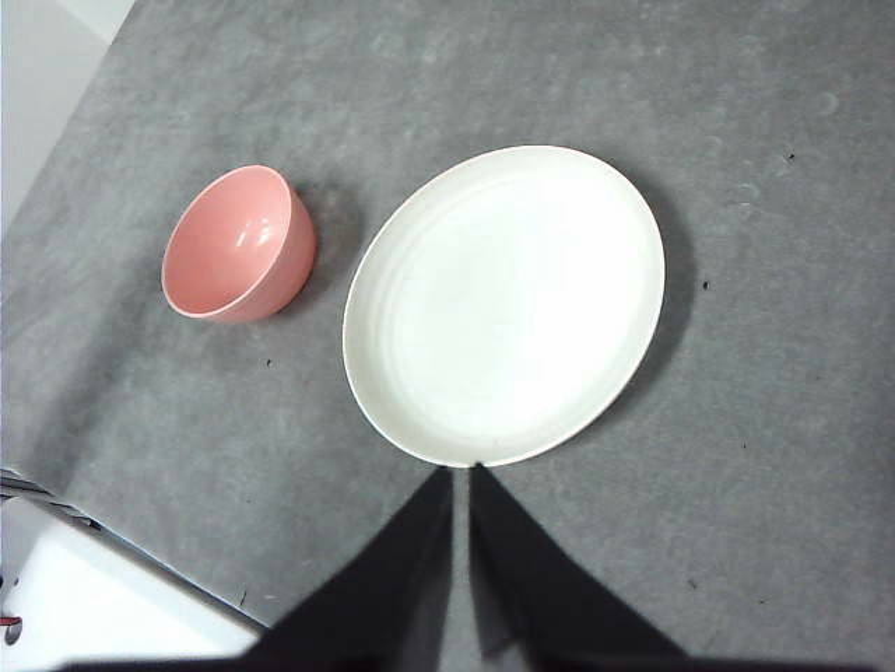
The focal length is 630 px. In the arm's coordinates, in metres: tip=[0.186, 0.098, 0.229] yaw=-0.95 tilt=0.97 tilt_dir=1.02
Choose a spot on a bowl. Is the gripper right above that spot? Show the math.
Bowl: pixel (241, 248)
Going straight down, the gripper lands at: (688, 593)
Error right in the image ≈ -0.294 m
Error up in the image ≈ 0.263 m
Image right, in the arm's axes = (cos(yaw), sin(yaw)) = (cos(-0.95), sin(-0.95)) = (0.582, -0.813)
Image up, in the arm's axes = (-sin(yaw), cos(yaw)) = (0.813, 0.582)
Move = error right * image right + error up * image up = -0.294 * (0.582, -0.813) + 0.263 * (0.813, 0.582) = (0.043, 0.392) m
Target = tip + move = (0.186, 0.098) + (0.043, 0.392) = (0.229, 0.490) m
Distance to move = sqrt(0.043^2 + 0.392^2) = 0.394 m
Lined up (within 0.02 m)? 0.394 >= 0.02, so no
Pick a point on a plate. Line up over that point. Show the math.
Plate: pixel (505, 304)
Going straight down, the gripper lands at: (688, 593)
Error right in the image ≈ -0.076 m
Error up in the image ≈ 0.162 m
Image right, in the arm's axes = (cos(yaw), sin(yaw)) = (cos(-0.95), sin(-0.95)) = (0.582, -0.813)
Image up, in the arm's axes = (-sin(yaw), cos(yaw)) = (0.813, 0.582)
Move = error right * image right + error up * image up = -0.076 * (0.582, -0.813) + 0.162 * (0.813, 0.582) = (0.087, 0.156) m
Target = tip + move = (0.186, 0.098) + (0.087, 0.156) = (0.273, 0.254) m
Distance to move = sqrt(0.087^2 + 0.156^2) = 0.179 m
Lined up before moving (within 0.02 m)? 0.179 >= 0.02, so no
